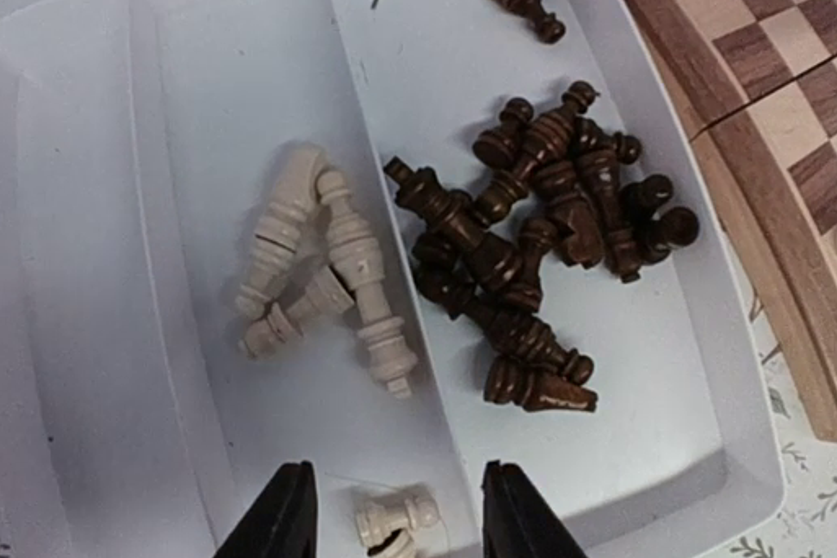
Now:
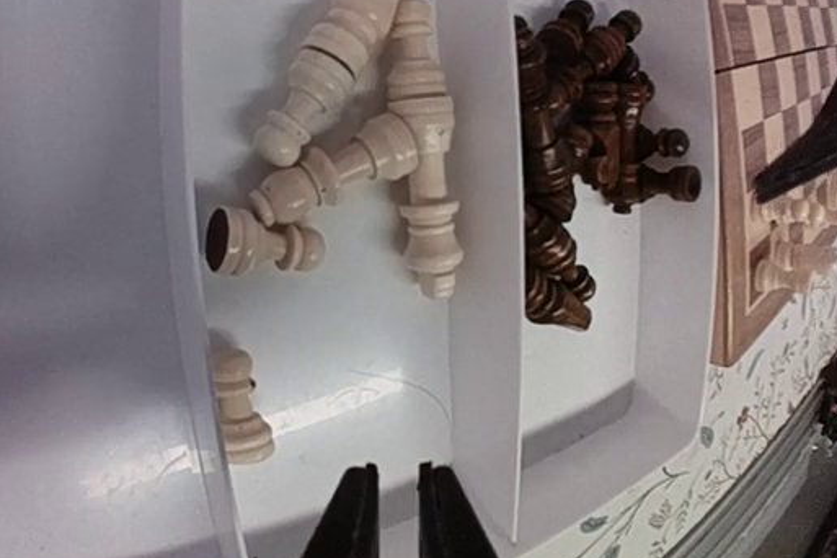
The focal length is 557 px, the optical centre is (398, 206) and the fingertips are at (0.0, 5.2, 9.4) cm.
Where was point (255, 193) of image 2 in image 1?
[240, 341]
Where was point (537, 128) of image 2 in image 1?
[459, 235]
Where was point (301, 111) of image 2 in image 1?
[257, 281]
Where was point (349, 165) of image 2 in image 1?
[298, 310]
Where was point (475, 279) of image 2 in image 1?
[430, 378]
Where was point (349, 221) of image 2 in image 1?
[326, 348]
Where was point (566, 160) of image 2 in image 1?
[503, 256]
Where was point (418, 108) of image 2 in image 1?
[340, 254]
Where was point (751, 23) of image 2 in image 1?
[771, 39]
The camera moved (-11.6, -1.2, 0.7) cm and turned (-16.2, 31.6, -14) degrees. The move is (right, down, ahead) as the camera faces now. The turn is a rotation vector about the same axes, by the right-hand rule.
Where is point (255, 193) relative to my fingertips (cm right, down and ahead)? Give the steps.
In image 1: (240, 341)
Lens distortion: small
Without the rotation = (240, 341) rotated by (16.2, -31.6, 14) degrees = (-220, 93)
Shift in x = -220 - 255 = -475 px
Pixels from centre = -220 - 398 = -618 px
Depth = (focal length * move right - pixels from centre * move ahead) / shift = (557 * (-11.6) - (-618) * 0.7) / (-475) = (-6461.2 - (-432.6)) / (-475) = -6028.6 / (-475) = 12.7 cm
Right of the camera = (x - centre x) * depth / focal length = (255 - 398) * 12.7 / 557 = -3.3 cm
Down from the camera = (y - centre y) * depth / focal length = (193 - 206) * 12.7 / 557 = -0.3 cm
From the fingertips = (right, down, depth) - fingertips = (-3.3, -0.3, 12.7) - (0.0, 5.2, 9.4) = (-3.3, -5.5, 3.3) cm
Between the fingers? no
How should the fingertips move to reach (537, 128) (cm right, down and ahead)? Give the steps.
In image 1: (459, 235)
Lens distortion: small
Without the rotation = (459, 235) rotated by (16.2, -31.6, 14) degrees = (144, 41)
Shift in x = 144 - 537 = -393 px
Pixels from centre = 144 - 398 = -254 px
Depth = (focal length * move right - pixels from centre * move ahead) / shift = (557 * (-11.6) - (-254) * 0.7) / (-393) = (-6461.2 - (-177.8)) / (-393) = -6283.4 / (-393) = 16.0 cm
Right of the camera = (x - centre x) * depth / focal length = (537 - 398) * 16.0 / 557 = 4.0 cm
Down from the camera = (y - centre y) * depth / focal length = (128 - 206) * 16.0 / 557 = -2.2 cm
From the fingertips = (right, down, depth) - fingertips = (4.0, -2.2, 16.0) - (0.0, 5.2, 9.4) = (4.0, -7.4, 6.6) cm
Between the fingers? no
